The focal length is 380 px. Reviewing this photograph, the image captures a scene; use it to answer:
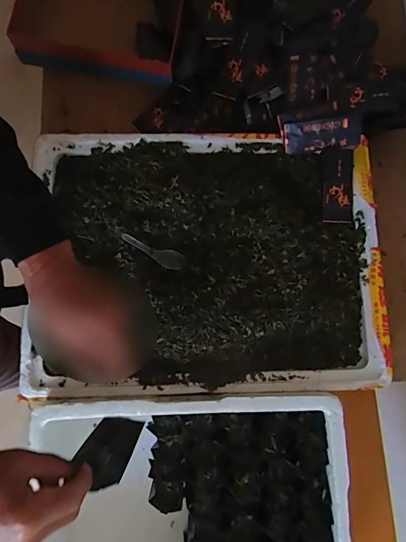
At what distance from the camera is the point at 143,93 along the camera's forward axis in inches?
28.43

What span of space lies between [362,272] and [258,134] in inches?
12.07

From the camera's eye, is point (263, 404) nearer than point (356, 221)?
Yes

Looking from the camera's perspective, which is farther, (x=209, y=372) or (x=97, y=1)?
(x=97, y=1)

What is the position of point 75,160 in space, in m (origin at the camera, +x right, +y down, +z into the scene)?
(-0.227, -0.195, 0.672)

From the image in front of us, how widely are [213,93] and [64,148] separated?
28.8 cm

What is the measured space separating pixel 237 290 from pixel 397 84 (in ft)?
1.724

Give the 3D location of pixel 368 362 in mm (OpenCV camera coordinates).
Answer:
(277, 154, 635)

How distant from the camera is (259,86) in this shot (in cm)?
68.2

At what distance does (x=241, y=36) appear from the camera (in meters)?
0.666

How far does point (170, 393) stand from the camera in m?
0.600

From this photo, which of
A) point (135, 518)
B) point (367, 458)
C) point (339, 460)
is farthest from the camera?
point (367, 458)

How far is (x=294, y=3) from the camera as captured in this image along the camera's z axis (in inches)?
26.93

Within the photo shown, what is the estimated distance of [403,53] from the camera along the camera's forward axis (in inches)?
30.95

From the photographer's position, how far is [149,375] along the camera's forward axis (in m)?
0.605

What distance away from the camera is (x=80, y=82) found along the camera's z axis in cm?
71.1

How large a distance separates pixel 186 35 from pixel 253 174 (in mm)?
276

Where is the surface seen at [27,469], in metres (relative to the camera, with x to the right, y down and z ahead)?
(-0.155, 0.175, 0.336)

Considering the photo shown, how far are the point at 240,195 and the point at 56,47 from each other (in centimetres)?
45.0

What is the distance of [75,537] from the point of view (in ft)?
2.117

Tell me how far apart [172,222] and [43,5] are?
1.544ft

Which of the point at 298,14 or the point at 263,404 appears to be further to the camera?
the point at 298,14

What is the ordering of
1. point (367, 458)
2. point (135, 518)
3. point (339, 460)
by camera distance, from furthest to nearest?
point (367, 458) > point (135, 518) > point (339, 460)
